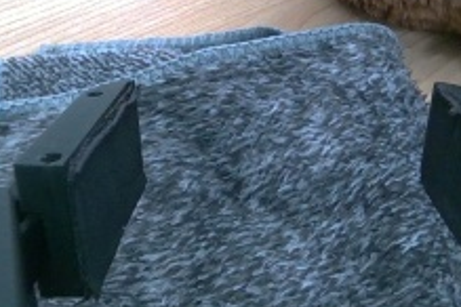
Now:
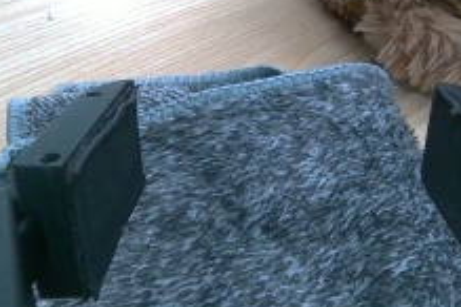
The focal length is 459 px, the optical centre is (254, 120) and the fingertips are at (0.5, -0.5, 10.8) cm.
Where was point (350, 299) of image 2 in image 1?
[355, 277]
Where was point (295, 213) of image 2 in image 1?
[296, 183]
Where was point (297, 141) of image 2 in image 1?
[299, 106]
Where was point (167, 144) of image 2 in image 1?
[156, 108]
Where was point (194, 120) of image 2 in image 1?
[186, 83]
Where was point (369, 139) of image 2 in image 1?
[377, 105]
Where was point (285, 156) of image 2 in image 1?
[285, 122]
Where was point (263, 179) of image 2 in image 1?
[261, 146]
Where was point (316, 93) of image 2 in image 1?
[320, 54]
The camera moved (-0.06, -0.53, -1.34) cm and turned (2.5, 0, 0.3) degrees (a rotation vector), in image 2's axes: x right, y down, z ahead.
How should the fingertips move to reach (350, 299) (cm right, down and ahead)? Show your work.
Match in image 1: (355, 277)
Lens distortion: small
Corrected for the turn = (355, 277) rotated by (-2.5, 0, -0.3) degrees = (358, 299)
Parallax in x = 358 − 350 = 8 px, too small to triangulate
Depth by eye ≈ 13.9 cm
Right of the camera = (x − centre x) × depth / focal length = (350 − 254) × 13.9 / 459 = 2.9 cm
Down from the camera = (y − centre y) × depth / focal length = (299 − 120) × 13.9 / 459 = 5.4 cm
Offset = (right, down, depth) − fingertips = (2.9, 5.4, 13.9) − (0.5, -0.5, 10.8) = (2.4, 5.9, 3.1) cm
Would closing now pinch that exact spot? no
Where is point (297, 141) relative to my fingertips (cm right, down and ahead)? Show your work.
Match in image 1: (299, 106)
Lens distortion: small
Corrected for the turn = (299, 106) rotated by (-2.5, 0, -0.3) degrees = (299, 126)
Parallax in y = 126 − 141 = -15 px
Pixels from centre = 126 − 120 = 6 px
Depth = (focal length × move down − pixels from centre × move ahead) / parallax = (459 × (-0.53) − 6 × (-1.34)) / (-15) = (-243.27 − (-8.04)) / (-15) = -235.23 / (-15) = 15.7 cm
Right of the camera = (x − centre x) × depth / focal length = (297 − 254) × 15.7 / 459 = 1.5 cm
Down from the camera = (y − centre y) × depth / focal length = (141 − 120) × 15.7 / 459 = 0.7 cm
Offset = (right, down, depth) − fingertips = (1.5, 0.7, 15.7) − (0.5, -0.5, 10.8) = (1.0, 1.2, 4.9) cm
Would closing now pinch that exact spot? no
